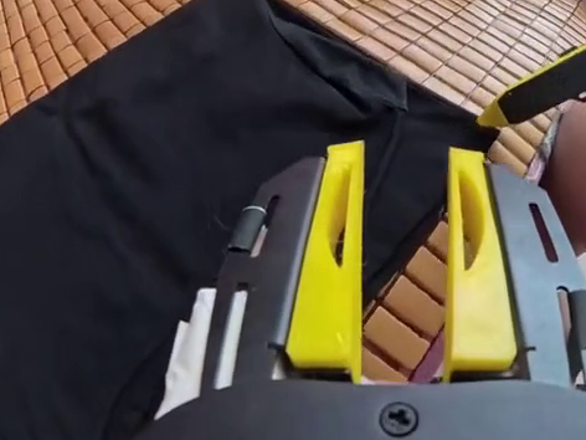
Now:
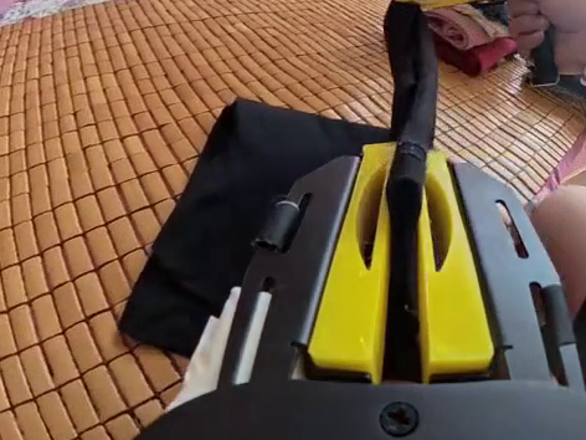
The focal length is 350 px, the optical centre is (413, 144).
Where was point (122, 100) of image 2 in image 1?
[18, 78]
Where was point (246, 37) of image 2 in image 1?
out of view
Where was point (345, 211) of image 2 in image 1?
moved
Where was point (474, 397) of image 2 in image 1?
on the gripper
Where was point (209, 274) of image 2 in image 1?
[125, 313]
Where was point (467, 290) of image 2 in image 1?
moved
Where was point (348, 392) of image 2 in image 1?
on the gripper
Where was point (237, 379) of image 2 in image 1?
on the gripper
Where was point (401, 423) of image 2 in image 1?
on the gripper
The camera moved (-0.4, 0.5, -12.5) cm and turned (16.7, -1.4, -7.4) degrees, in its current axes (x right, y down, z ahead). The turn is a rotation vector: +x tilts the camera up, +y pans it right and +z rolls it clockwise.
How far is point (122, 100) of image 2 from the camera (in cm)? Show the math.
Match in image 1: (18, 78)
Lens distortion: too large to triangulate
Estimated depth ≈ 35.0 cm
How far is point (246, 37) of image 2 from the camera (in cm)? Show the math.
Match in image 1: out of view, so can't triangulate
Estimated depth ≈ 55.9 cm
